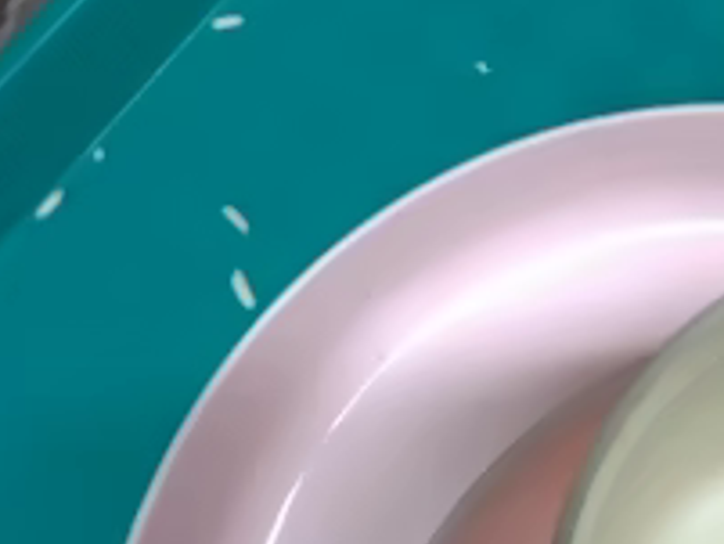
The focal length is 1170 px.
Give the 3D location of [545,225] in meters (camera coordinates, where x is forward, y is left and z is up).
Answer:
(0.187, -0.030, 0.008)

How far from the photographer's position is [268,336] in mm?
180

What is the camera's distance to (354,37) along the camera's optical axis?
214 millimetres

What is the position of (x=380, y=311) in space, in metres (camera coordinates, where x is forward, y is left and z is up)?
(0.185, -0.004, -0.006)

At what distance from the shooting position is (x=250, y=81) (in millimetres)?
215

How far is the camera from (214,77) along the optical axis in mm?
216

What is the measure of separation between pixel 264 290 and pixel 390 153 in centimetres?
3.2

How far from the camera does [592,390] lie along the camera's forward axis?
18.6 centimetres

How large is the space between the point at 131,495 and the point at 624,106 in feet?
0.348

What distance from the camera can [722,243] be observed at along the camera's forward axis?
0.186 metres

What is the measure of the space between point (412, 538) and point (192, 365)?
4.8cm

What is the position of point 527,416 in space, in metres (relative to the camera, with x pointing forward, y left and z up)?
(0.187, -0.027, -0.023)

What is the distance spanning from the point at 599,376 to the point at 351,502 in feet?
0.144

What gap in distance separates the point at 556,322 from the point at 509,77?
4.8 centimetres

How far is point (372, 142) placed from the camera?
0.209 metres

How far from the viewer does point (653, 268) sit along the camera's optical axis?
18.8cm

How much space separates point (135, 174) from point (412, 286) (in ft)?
0.189

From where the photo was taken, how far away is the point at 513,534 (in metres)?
0.181
